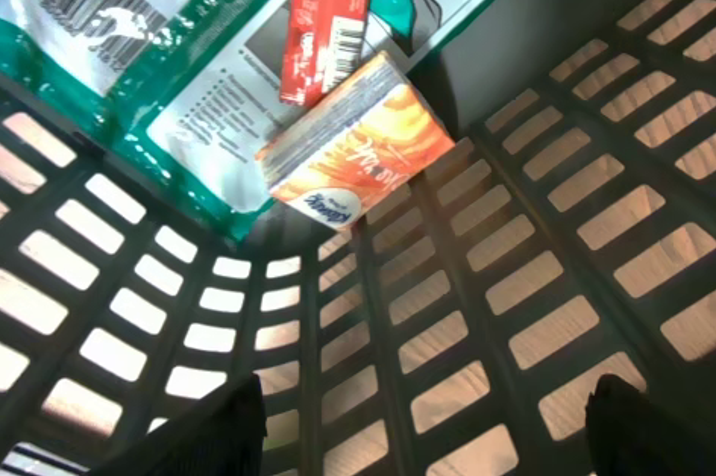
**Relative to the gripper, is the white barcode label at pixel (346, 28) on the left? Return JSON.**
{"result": true}

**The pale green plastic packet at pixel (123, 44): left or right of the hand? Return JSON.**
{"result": "left"}

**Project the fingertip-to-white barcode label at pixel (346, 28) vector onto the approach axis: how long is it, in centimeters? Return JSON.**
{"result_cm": 14.4}

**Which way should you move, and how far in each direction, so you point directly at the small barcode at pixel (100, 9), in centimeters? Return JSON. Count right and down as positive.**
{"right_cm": -12.6, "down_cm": -6.5}

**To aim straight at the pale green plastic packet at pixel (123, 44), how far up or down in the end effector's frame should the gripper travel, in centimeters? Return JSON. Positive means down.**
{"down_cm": -5.2}

